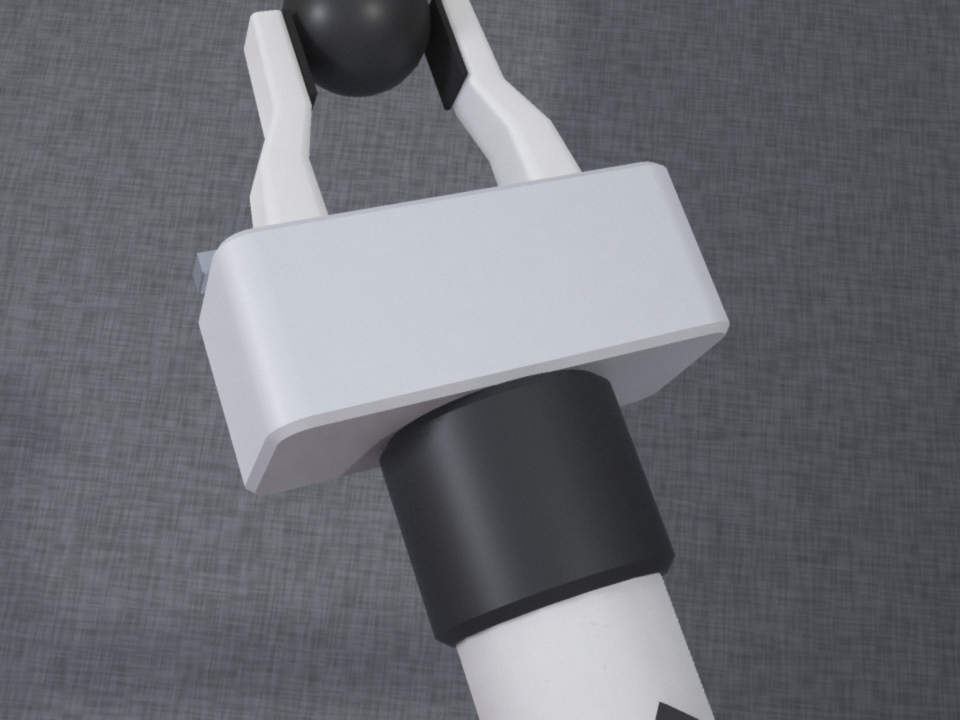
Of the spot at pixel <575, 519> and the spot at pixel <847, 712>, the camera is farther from the spot at pixel <847, 712>.
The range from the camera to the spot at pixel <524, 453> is 28 cm.
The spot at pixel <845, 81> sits 139 cm from the camera.
